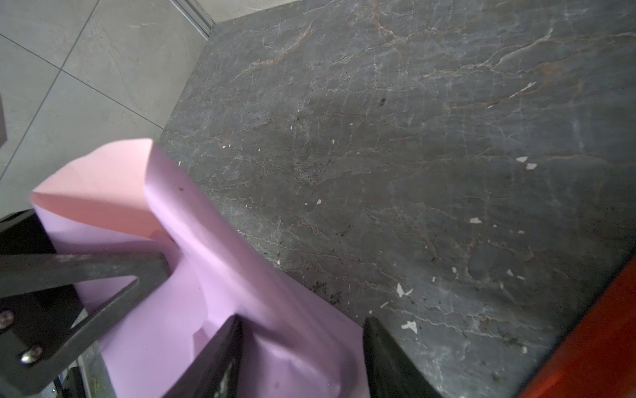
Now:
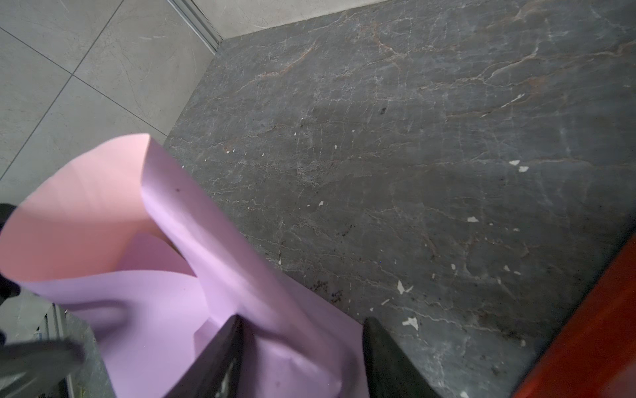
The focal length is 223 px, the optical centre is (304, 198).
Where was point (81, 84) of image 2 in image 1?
[71, 78]
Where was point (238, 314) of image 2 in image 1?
on the gripper
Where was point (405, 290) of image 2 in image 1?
[405, 293]
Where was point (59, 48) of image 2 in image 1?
[44, 42]
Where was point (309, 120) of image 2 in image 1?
[305, 113]
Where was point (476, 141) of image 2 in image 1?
[481, 136]
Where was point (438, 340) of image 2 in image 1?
[437, 345]
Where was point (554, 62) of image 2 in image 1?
[570, 45]
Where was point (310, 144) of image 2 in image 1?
[307, 138]
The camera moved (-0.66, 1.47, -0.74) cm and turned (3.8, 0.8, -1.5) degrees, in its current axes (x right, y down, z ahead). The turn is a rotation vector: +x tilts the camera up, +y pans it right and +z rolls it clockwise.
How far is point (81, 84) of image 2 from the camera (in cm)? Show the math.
Same point in image 1: (71, 78)
Lens distortion: small, but non-square pixels can throw off triangulation
Depth by eye ≈ 47.4 cm
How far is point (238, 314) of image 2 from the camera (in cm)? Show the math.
Same point in image 1: it moves with the camera, so can't triangulate
Depth by eye ≈ 8.3 cm
